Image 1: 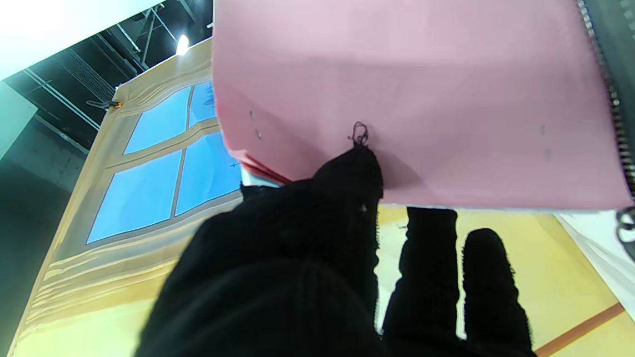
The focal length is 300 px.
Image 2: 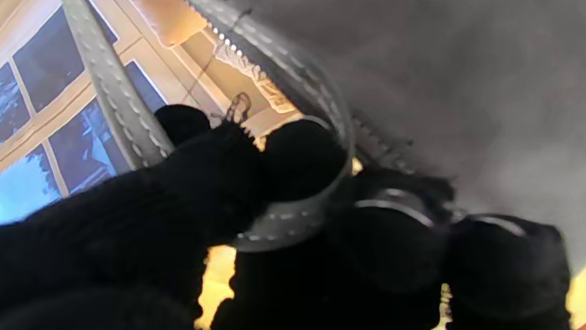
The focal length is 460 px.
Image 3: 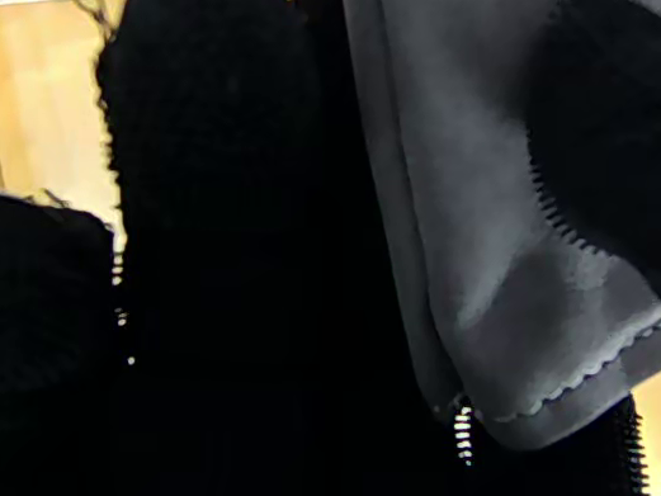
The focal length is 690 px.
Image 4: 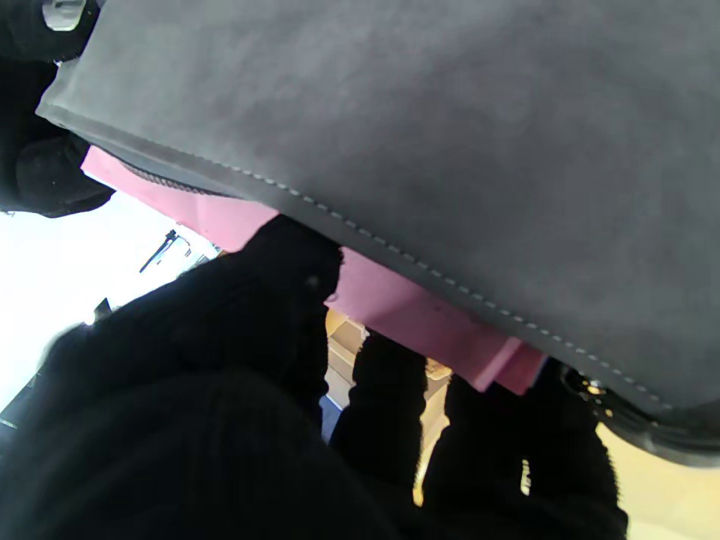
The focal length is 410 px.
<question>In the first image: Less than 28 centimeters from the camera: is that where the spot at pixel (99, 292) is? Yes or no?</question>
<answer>no</answer>
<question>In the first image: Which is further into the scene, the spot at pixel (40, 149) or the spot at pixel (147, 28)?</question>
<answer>spot at pixel (147, 28)</answer>
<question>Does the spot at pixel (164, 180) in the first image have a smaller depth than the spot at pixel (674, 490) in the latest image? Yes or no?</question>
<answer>no</answer>
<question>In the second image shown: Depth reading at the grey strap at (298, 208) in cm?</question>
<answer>10.5</answer>
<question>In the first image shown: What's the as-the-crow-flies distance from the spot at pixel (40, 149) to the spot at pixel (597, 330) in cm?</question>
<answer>301.1</answer>
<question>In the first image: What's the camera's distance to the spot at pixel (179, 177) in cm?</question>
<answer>71.4</answer>
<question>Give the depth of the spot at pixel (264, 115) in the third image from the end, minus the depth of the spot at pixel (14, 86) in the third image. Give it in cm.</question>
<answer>13.7</answer>
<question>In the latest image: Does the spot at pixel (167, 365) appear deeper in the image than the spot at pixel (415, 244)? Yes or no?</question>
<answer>no</answer>
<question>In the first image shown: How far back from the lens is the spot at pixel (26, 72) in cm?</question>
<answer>215.7</answer>
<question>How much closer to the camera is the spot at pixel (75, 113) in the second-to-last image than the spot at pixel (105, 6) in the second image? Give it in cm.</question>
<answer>31.8</answer>
